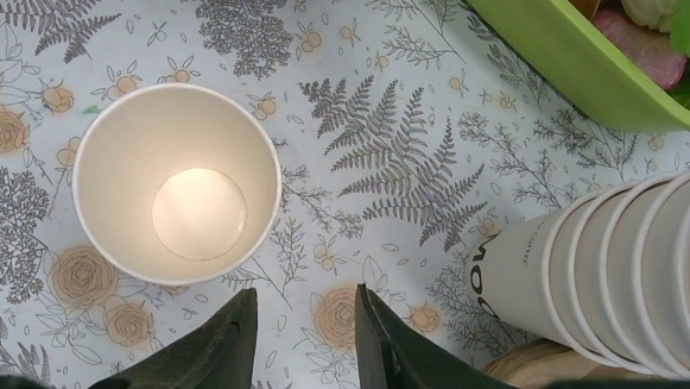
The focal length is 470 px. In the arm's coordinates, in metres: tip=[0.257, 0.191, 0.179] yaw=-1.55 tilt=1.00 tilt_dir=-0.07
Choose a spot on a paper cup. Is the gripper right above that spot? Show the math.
Paper cup: at (662, 288)
Spot straight below the gripper: (272, 297)
Error right in the picture ~ 0.124 m
Error up in the picture ~ 0.004 m
Picture right, in the arm's axes = (cos(yaw), sin(yaw)) = (cos(-1.55), sin(-1.55)) = (0.021, -1.000)
Picture up, in the arm's axes = (-sin(yaw), cos(yaw)) = (1.000, 0.021)
Move = error right * picture right + error up * picture up = 0.124 * (0.021, -1.000) + 0.004 * (1.000, 0.021) = (0.007, -0.124) m
Target = tip + move = (0.257, 0.191) + (0.007, -0.124) = (0.264, 0.067) m
Distance to move = sqrt(0.007**2 + (-0.124)**2) = 0.124 m
Lined up (within 0.02 m)? 0.124 >= 0.02, so no
